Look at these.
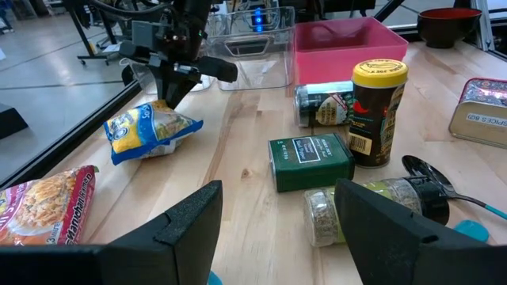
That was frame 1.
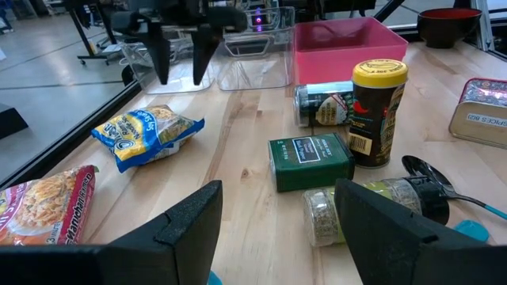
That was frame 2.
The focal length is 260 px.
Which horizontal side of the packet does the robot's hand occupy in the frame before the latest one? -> Right.
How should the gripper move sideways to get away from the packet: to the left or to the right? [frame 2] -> Right.
